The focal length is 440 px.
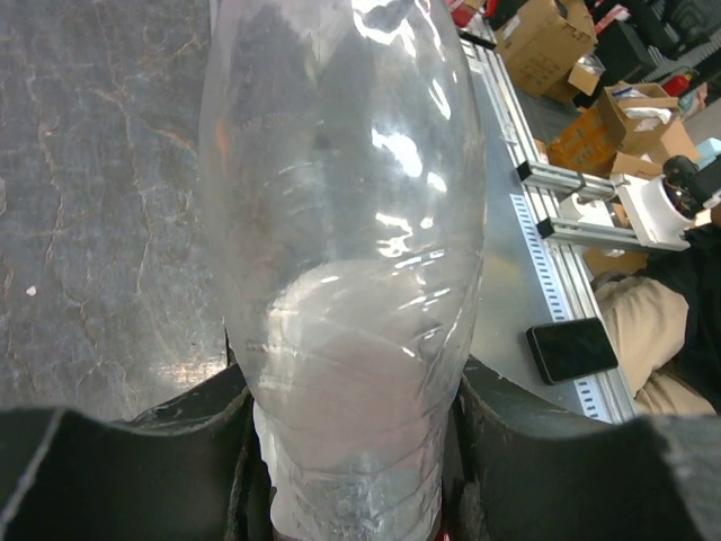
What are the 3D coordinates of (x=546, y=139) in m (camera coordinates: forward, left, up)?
(2.598, -1.063, 0.784)

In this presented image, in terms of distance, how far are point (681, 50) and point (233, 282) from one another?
14.280 ft

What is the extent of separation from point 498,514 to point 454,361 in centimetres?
2.5

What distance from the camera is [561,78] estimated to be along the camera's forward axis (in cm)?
274.2

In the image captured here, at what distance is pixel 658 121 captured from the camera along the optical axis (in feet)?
7.236

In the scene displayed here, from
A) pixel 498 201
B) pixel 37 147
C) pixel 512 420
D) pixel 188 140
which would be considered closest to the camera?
pixel 512 420

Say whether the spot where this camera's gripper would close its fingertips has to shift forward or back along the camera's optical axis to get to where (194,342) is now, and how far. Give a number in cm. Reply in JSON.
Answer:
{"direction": "forward", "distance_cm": 24.2}

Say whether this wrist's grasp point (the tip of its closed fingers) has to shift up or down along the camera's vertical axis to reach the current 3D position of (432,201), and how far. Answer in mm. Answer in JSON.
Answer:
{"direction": "up", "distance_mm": 32}

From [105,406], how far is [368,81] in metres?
0.361

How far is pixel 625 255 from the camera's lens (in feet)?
3.392

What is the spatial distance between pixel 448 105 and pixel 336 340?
48 mm

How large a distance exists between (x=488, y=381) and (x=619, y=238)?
82.7 cm

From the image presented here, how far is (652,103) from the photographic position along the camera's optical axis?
2192 millimetres

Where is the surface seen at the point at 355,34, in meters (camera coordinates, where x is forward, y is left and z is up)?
(0.075, 0.002, 0.040)

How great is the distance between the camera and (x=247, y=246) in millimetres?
74

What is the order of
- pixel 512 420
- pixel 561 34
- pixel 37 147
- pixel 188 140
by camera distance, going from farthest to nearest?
1. pixel 561 34
2. pixel 188 140
3. pixel 37 147
4. pixel 512 420

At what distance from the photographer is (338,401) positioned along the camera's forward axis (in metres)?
0.069

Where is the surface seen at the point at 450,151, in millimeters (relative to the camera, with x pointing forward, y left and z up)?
(81, -15, 22)

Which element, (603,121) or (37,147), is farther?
(603,121)

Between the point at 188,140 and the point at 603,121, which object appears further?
the point at 603,121

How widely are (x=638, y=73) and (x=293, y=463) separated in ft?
11.504

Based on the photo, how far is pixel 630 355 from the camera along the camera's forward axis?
0.753 meters

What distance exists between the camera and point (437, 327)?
0.075 m

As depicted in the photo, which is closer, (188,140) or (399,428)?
(399,428)

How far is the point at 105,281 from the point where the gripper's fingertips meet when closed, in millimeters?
319

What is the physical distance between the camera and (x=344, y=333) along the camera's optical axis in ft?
0.221

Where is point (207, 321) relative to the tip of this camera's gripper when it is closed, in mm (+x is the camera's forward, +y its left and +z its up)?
(256, 145, -26)
